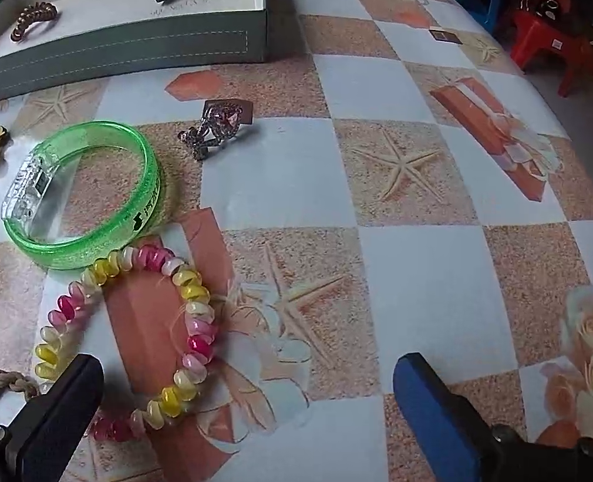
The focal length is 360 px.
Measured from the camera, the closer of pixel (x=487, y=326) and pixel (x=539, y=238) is pixel (x=487, y=326).
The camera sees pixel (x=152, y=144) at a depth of 161 mm.
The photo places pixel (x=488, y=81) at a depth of 219 mm.
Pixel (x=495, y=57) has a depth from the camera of 240 mm.
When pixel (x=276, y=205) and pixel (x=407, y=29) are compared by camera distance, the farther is pixel (x=407, y=29).
